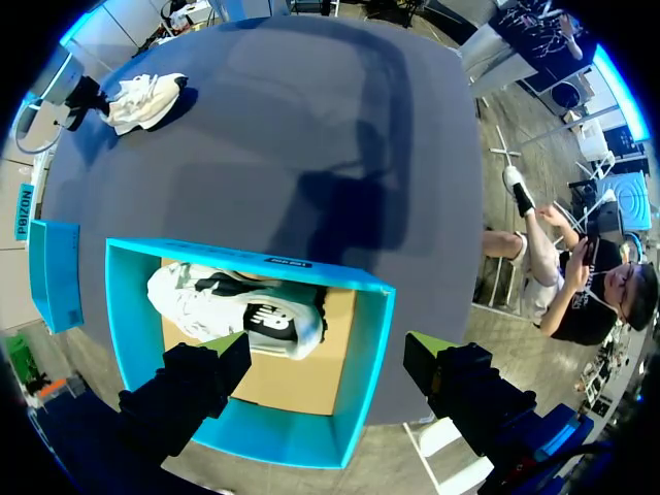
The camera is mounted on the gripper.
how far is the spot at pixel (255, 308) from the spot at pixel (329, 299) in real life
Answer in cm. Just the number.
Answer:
11.5
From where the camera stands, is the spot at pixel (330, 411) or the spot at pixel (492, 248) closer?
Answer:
spot at pixel (330, 411)
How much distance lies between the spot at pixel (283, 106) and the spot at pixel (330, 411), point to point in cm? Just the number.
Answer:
57.7
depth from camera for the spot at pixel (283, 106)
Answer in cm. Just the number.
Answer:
32.4
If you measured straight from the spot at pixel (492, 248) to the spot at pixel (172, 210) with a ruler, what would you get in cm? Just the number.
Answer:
113.5
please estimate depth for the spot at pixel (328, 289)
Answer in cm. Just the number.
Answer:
33.4
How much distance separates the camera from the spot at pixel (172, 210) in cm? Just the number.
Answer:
31.9
